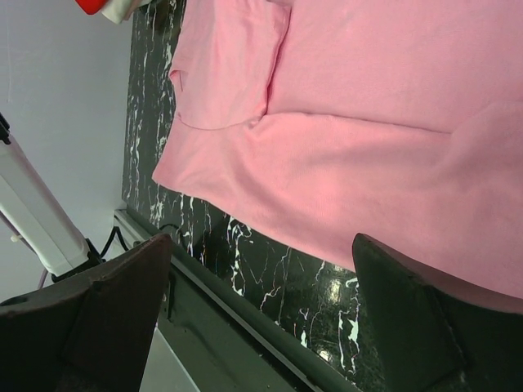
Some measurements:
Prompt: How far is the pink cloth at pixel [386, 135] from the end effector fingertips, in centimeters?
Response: 11.8

